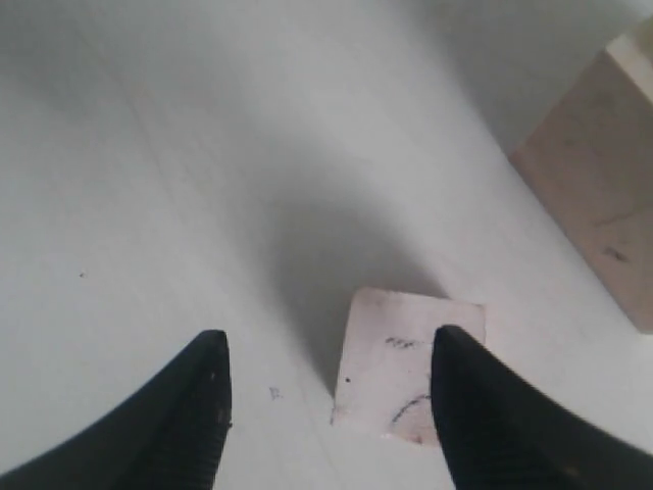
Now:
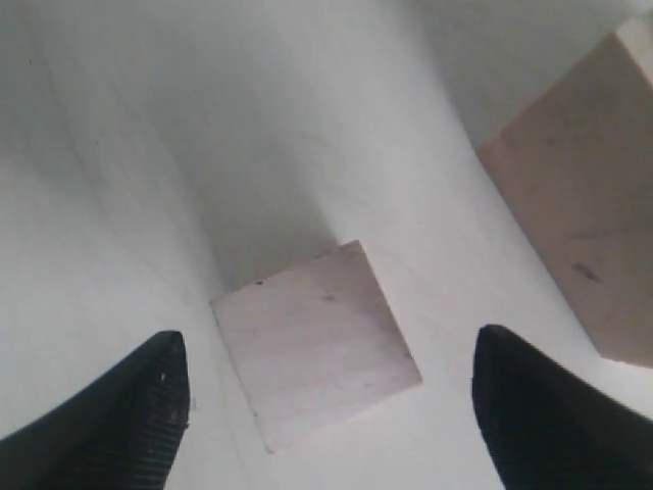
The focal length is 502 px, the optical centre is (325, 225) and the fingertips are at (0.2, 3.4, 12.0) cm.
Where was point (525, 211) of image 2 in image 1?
[557, 206]
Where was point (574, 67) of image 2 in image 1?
[578, 80]
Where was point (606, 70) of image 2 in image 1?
[603, 80]
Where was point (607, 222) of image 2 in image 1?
[626, 206]
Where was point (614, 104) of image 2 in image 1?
[614, 107]
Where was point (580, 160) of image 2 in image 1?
[595, 156]
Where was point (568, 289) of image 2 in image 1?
[603, 273]
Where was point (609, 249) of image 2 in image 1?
[631, 231]
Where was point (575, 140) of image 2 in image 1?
[588, 139]
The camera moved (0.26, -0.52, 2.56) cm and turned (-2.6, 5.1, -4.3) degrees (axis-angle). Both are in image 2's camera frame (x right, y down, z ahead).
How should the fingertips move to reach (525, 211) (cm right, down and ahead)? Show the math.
Same point in image 1: (557, 206)
Lens distortion: small, but the point shifts too little to triangulate reliably
Depth by eye ~ 16.0 cm
Right of the camera = (x - centre x) * depth / focal length = (525 - 325) * 16.0 / 502 = 6.4 cm
Down from the camera = (y - centre y) * depth / focal length = (211 - 225) * 16.0 / 502 = -0.4 cm
Offset = (right, down, depth) - fingertips = (6.4, -0.4, 16.0) - (0.2, 3.4, 12.0) = (6.2, -3.8, 4.0) cm
Between the fingers? no
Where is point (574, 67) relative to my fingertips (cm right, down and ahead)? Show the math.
Same point in image 1: (578, 80)
Lens distortion: small
Corrected for the turn = (578, 80) rotated by (2.6, -5.1, 4.3) degrees = (538, 79)
Disparity in x = 538 - 574 = -36 px
Pixels from centre = 538 - 325 = 213 px
Depth = (focal length * move right - pixels from centre * move ahead) / disparity = (502 * 0.26 - 213 * 2.56) / (-36) = (130.52 - 545.28) / (-36) = -414.76 / (-36) = 11.5 cm
Right of the camera = (x - centre x) * depth / focal length = (574 - 325) * 11.5 / 502 = 5.7 cm
Down from the camera = (y - centre y) * depth / focal length = (67 - 225) * 11.5 / 502 = -3.6 cm
Offset = (right, down, depth) - fingertips = (5.7, -3.6, 11.5) - (0.2, 3.4, 12.0) = (5.5, -7.0, -0.5) cm
Between the fingers? no
